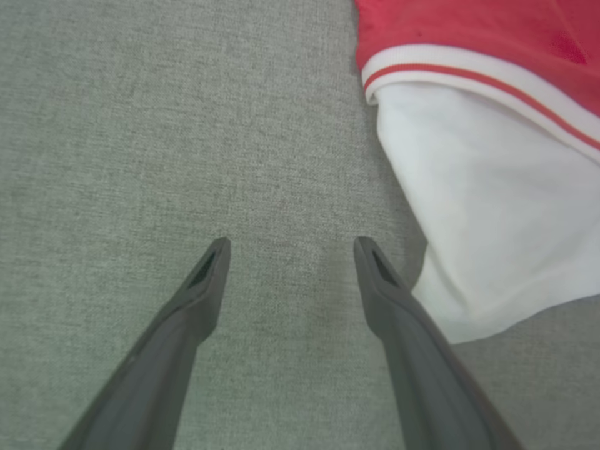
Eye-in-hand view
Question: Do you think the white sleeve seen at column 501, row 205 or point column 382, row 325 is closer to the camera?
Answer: Point column 382, row 325.

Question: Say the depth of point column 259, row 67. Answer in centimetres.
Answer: 13.7 cm.

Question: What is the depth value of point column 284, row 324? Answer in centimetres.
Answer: 12.0 cm.

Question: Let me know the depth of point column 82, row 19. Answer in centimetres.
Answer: 12.6 cm.

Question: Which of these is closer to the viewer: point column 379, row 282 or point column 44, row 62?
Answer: Point column 379, row 282.

